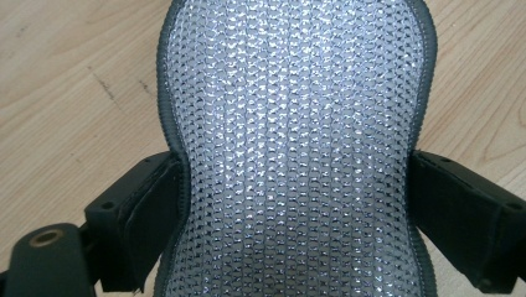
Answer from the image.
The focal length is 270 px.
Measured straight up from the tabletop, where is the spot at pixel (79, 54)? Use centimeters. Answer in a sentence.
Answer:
It's 0.0 centimetres up.
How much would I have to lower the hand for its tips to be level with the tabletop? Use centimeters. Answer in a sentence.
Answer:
The drop is 4.8 centimetres.
